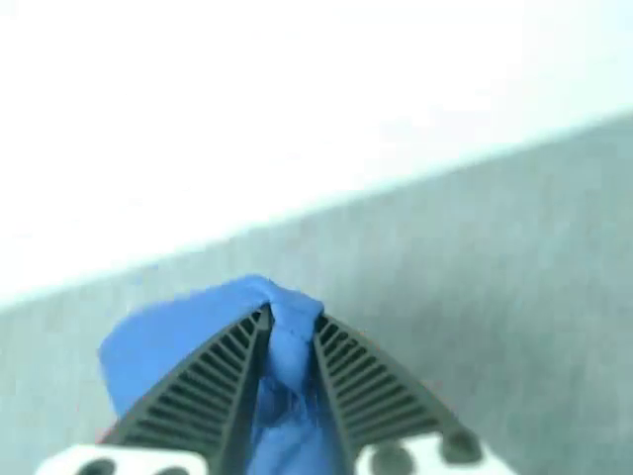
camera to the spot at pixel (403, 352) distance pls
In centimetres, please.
40.1cm
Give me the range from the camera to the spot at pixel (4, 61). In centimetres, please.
38.1cm
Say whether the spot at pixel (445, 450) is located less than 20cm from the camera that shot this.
Yes
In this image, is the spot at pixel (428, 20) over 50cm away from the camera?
No
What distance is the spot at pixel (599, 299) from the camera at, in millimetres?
378mm
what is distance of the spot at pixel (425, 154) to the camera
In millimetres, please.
503mm
